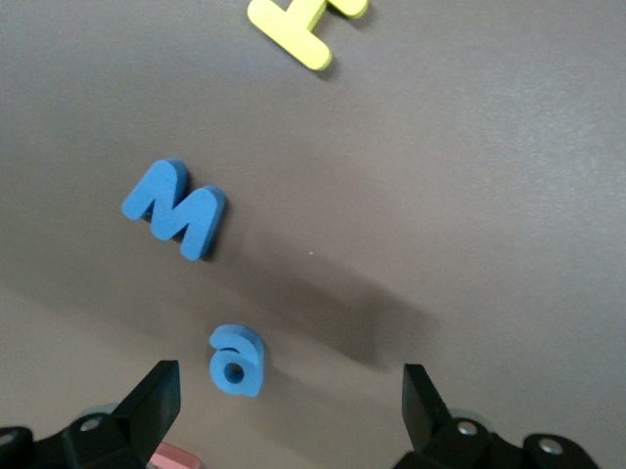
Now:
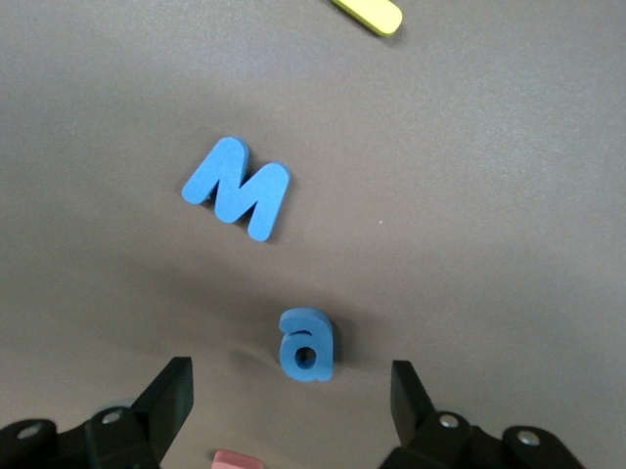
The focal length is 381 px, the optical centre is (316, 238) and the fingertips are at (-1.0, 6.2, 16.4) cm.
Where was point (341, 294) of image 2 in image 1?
[273, 314]
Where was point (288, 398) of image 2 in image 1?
[221, 406]
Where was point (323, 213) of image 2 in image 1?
[255, 237]
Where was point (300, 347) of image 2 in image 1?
[228, 363]
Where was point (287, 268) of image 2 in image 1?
[220, 286]
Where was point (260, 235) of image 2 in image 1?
[191, 255]
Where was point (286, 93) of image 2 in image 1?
[222, 120]
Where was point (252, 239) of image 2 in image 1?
[185, 258]
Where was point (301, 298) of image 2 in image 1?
[233, 315]
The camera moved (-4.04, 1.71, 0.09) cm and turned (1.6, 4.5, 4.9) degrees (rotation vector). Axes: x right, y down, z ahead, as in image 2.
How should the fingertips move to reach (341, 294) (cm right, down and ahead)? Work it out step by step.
Match in image 1: (273, 314)
Lens distortion: small
Corrected for the turn = (273, 314) rotated by (-1.6, -4.5, -4.9) degrees = (249, 331)
Parallax in x = 249 - 341 = -92 px
Pixels from centre = 249 - 316 = -67 px
Depth = (focal length * move right - pixels from centre * move ahead) / parallax = (381 * (-4.04) - (-67) * 0.09) / (-92) = (-1539.24 - (-6.03)) / (-92) = -1533.21 / (-92) = 16.7 cm
Right of the camera = (x - centre x) * depth / focal length = (341 - 316) * 16.7 / 381 = 1.1 cm
Down from the camera = (y - centre y) * depth / focal length = (294 - 238) * 16.7 / 381 = 2.5 cm
Offset = (right, down, depth) - fingertips = (1.1, 2.5, 16.7) - (-1.0, 6.2, 16.4) = (2.1, -3.7, 0.3) cm
Would closing now pinch that exact spot? no
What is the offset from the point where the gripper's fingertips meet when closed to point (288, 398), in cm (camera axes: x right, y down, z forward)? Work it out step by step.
Match in image 1: (221, 406)
Lens distortion: small
Corrected for the turn = (221, 406) rotated by (-1.6, -4.5, -4.9) degrees = (203, 432)
Parallax in x = 203 - 288 = -85 px
Pixels from centre = 203 - 316 = -113 px
Depth = (focal length * move right - pixels from centre * move ahead) / parallax = (381 * (-4.04) - (-113) * 0.09) / (-85) = (-1539.24 - (-10.17)) / (-85) = -1529.07 / (-85) = 18.0 cm
Right of the camera = (x - centre x) * depth / focal length = (288 - 316) * 18.0 / 381 = -1.3 cm
Down from the camera = (y - centre y) * depth / focal length = (398 - 238) * 18.0 / 381 = 7.6 cm
Offset = (right, down, depth) - fingertips = (-1.3, 7.6, 18.0) - (-1.0, 6.2, 16.4) = (-0.3, 1.4, 1.6) cm
Would closing now pinch that exact spot? maybe
